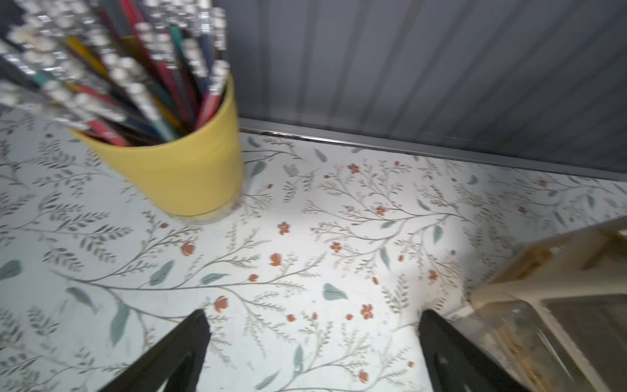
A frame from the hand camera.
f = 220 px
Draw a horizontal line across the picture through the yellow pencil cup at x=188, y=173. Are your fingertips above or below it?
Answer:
below
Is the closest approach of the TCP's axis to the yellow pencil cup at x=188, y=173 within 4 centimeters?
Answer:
nope
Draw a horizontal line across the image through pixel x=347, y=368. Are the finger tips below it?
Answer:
nope
